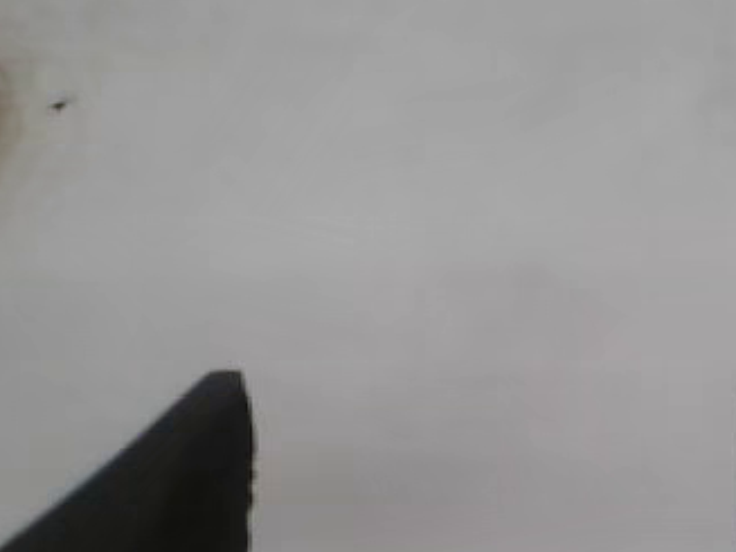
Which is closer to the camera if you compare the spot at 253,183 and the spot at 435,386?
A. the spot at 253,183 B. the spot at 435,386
B
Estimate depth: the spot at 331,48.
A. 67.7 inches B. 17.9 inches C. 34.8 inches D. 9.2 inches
B
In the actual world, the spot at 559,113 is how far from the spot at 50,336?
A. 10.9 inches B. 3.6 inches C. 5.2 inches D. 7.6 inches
D
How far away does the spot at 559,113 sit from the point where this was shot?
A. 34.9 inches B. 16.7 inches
B
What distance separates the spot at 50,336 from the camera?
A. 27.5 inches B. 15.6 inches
B
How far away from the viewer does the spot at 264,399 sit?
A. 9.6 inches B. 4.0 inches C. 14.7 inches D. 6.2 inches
C
